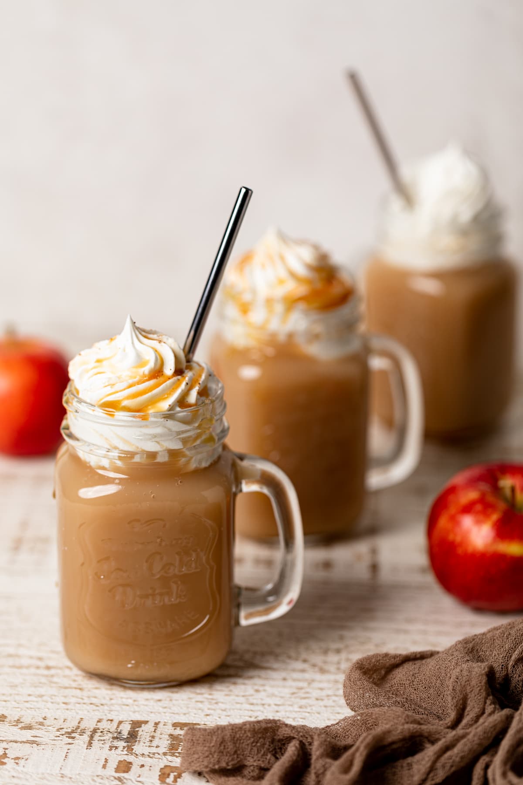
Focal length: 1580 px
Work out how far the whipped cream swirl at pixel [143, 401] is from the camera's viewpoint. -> 69.5 cm
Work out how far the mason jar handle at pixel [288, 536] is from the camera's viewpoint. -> 76.1 cm
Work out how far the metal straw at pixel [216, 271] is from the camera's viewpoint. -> 71.7 cm
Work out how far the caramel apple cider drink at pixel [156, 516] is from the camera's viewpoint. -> 70.2 cm
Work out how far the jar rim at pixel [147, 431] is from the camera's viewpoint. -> 69.6 cm
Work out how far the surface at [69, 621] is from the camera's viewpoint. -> 72.9 cm
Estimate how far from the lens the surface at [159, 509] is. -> 70.2 cm
